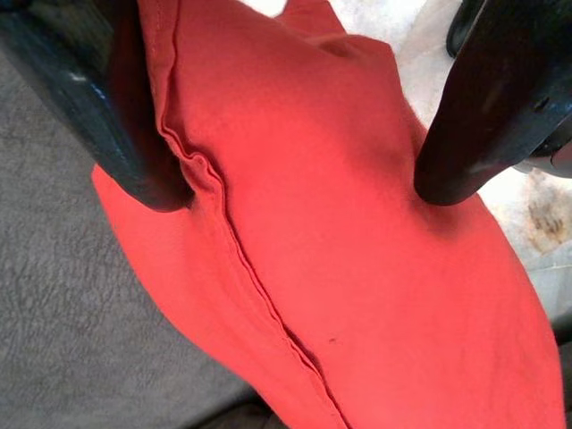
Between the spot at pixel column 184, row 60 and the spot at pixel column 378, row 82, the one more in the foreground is the spot at pixel column 184, row 60.
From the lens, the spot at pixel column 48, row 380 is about 18.2 centimetres away.
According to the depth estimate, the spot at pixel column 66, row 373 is 18.4 centimetres from the camera.
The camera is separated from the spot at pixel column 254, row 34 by 7.6 centimetres.
